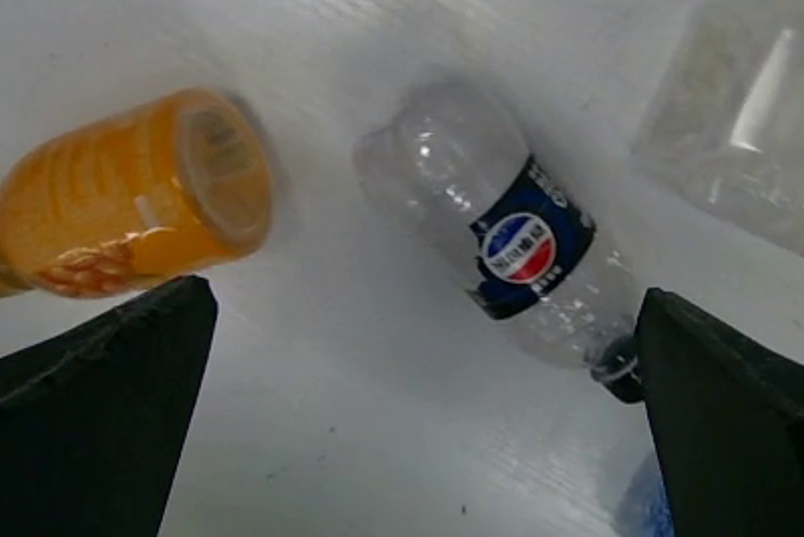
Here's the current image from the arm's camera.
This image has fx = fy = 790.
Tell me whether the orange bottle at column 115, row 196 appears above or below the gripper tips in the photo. Above.
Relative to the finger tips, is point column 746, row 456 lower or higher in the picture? Lower.
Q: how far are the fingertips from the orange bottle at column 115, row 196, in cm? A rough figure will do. Approximately 15cm.
